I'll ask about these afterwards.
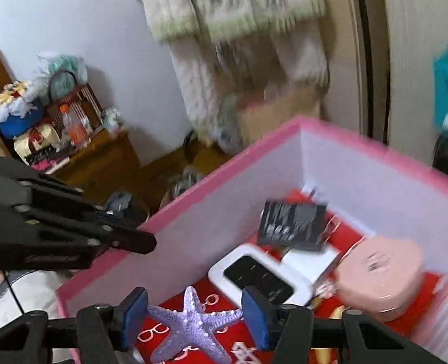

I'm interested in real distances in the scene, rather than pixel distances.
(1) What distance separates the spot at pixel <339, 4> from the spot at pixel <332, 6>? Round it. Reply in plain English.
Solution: The straight-line distance between the spot at pixel <339, 4> and the spot at pixel <332, 6> is 3 cm.
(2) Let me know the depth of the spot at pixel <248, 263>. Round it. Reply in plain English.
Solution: In this image, the depth of the spot at pixel <248, 263> is roughly 28 cm.
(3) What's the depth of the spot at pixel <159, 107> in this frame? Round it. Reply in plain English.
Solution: In camera coordinates, the spot at pixel <159, 107> has a depth of 144 cm.
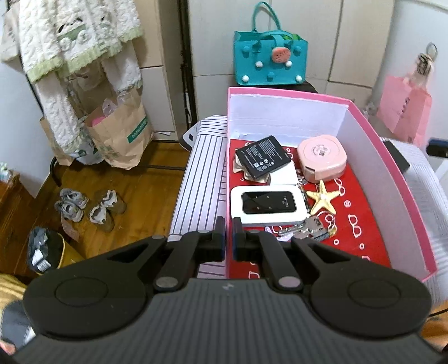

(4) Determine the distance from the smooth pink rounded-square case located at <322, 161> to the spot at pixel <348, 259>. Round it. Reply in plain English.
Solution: The vector from the smooth pink rounded-square case located at <322, 161> to the spot at pixel <348, 259> has a length of 24 cm.
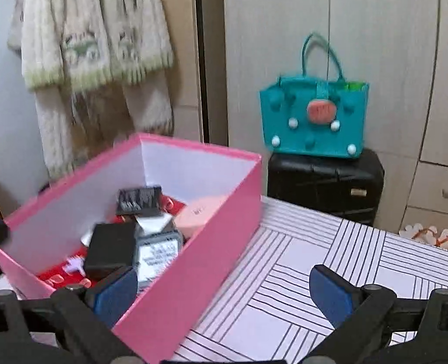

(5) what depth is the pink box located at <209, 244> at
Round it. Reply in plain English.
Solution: The estimated depth of the pink box located at <209, 244> from the camera is 30 cm.
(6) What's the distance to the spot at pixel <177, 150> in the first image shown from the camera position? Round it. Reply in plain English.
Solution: Relative to the camera, the spot at pixel <177, 150> in the first image shown sits at a depth of 161 cm.
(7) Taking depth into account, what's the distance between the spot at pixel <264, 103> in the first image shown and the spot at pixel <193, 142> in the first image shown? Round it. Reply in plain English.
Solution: A straight line from the spot at pixel <264, 103> in the first image shown to the spot at pixel <193, 142> in the first image shown would be 67 cm long.
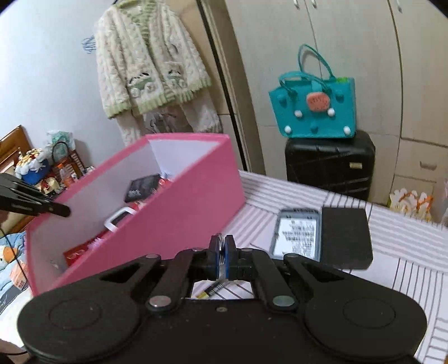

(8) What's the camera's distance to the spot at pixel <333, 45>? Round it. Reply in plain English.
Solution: The depth of the spot at pixel <333, 45> is 55 cm.
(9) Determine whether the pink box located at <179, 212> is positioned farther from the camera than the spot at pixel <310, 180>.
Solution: no
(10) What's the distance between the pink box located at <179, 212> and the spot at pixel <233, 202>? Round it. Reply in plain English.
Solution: The direct distance between the pink box located at <179, 212> and the spot at pixel <233, 202> works out to 10 cm.
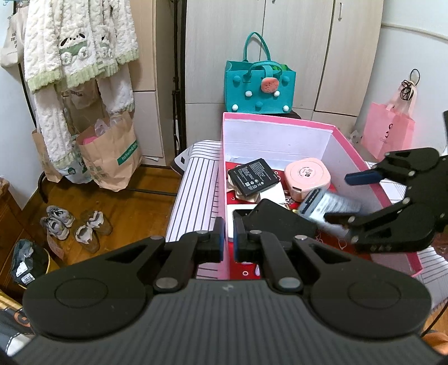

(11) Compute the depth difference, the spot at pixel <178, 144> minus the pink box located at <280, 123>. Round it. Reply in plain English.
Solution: How much farther the spot at pixel <178, 144> is than the pink box located at <280, 123> from the camera: 108 cm.
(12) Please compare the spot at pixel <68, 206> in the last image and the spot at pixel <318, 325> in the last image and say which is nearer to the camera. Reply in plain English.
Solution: Measured from the camera, the closer of the spot at pixel <68, 206> in the last image and the spot at pixel <318, 325> in the last image is the spot at pixel <318, 325> in the last image.
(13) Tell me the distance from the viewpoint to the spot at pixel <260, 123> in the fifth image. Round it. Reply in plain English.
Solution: The range from the camera to the spot at pixel <260, 123> in the fifth image is 33 cm.
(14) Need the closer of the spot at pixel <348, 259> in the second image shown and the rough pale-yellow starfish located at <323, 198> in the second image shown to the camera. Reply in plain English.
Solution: Out of the spot at pixel <348, 259> in the second image shown and the rough pale-yellow starfish located at <323, 198> in the second image shown, closest to the camera is the spot at pixel <348, 259> in the second image shown.
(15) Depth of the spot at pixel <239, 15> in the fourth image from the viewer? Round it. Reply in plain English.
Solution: The estimated depth of the spot at pixel <239, 15> in the fourth image from the camera is 65 cm.
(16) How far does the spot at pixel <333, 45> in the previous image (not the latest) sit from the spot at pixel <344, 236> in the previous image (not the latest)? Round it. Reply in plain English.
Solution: distance from the spot at pixel <344, 236> in the previous image (not the latest) to the spot at pixel <333, 45> in the previous image (not the latest) is roughly 76 cm
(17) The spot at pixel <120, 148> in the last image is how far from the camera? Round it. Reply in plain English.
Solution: The camera is separated from the spot at pixel <120, 148> in the last image by 94 cm.
